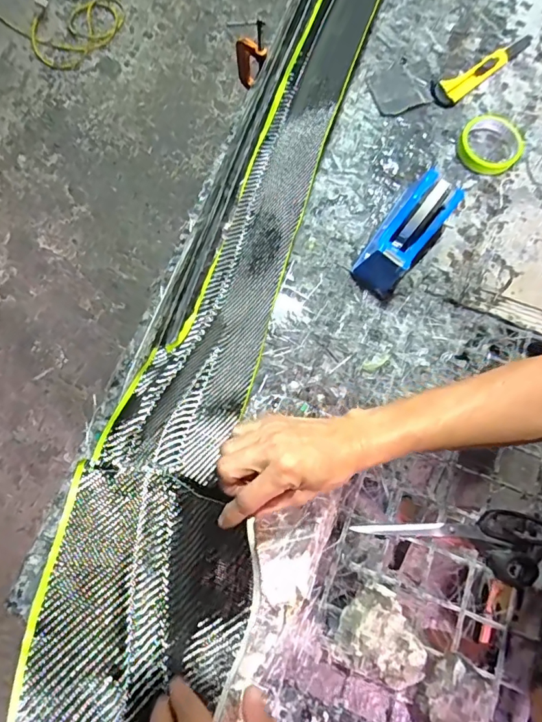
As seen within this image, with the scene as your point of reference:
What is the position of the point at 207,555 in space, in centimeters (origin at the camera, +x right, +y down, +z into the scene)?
(-5.7, 17.2, 40.5)

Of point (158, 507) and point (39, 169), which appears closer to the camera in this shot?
point (158, 507)

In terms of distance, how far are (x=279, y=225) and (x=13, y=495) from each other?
1224mm

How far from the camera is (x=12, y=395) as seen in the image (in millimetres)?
1374

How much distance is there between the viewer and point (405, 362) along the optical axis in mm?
641

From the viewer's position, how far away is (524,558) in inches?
22.90

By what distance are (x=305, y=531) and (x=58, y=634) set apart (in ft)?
0.79

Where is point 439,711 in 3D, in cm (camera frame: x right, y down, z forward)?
(17.6, 37.0, 50.2)

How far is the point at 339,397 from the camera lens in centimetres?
63.0

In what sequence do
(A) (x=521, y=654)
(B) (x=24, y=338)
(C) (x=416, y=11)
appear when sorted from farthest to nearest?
1. (B) (x=24, y=338)
2. (C) (x=416, y=11)
3. (A) (x=521, y=654)

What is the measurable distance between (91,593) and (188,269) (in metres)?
0.36

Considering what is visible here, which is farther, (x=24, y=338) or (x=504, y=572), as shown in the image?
(x=24, y=338)

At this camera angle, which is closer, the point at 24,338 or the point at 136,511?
the point at 136,511

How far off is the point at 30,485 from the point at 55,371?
350 mm

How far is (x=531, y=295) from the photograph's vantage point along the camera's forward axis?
0.67 meters

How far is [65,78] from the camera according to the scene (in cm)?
157.0

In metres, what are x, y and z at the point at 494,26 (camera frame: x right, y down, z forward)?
(0.376, -0.567, 0.770)

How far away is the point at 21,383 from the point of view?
1.38m

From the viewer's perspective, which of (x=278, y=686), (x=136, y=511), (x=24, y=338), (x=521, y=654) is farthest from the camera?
(x=24, y=338)

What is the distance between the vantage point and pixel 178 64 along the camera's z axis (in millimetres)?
1582

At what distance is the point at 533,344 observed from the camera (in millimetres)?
664

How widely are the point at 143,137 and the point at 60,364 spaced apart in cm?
83.3

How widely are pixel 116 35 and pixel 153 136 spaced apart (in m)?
0.44
